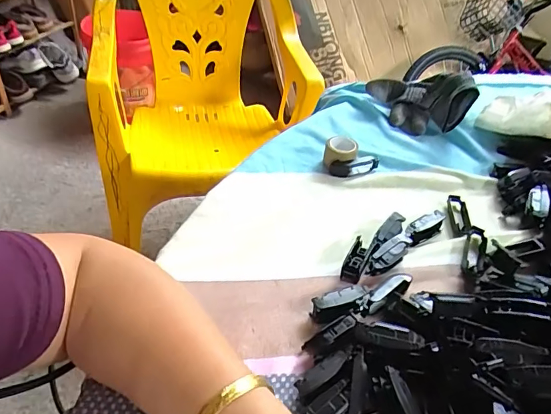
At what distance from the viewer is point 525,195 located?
0.459 m

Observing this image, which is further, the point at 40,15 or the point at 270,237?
the point at 40,15

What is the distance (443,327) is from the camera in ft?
1.058

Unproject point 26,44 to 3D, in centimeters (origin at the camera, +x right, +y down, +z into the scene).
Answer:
(-113.0, -73.7, 203.8)

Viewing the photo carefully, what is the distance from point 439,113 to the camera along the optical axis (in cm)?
56.1

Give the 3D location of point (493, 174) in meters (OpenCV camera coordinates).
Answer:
(0.245, -0.036, 0.504)

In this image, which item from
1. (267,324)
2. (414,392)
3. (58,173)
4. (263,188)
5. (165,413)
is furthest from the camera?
(58,173)

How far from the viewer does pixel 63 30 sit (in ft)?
7.906

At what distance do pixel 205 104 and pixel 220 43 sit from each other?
0.636 ft

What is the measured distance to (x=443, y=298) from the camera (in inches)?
13.05

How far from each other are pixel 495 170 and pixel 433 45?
5.839 feet

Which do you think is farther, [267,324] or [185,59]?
[185,59]

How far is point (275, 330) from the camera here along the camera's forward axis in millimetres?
337

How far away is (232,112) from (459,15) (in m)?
1.323

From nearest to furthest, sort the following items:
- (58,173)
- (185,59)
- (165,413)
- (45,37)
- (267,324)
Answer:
(165,413), (267,324), (185,59), (58,173), (45,37)

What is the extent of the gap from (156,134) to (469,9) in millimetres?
1497

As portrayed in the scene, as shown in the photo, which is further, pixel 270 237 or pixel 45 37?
pixel 45 37

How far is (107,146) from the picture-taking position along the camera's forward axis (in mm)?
1125

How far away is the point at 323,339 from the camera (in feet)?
1.053

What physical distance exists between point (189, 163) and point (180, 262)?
1.112 m

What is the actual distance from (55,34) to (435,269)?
238.5cm

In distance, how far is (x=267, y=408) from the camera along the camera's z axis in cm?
21.5

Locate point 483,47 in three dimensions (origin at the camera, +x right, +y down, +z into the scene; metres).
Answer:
(0.969, -0.742, 2.096)
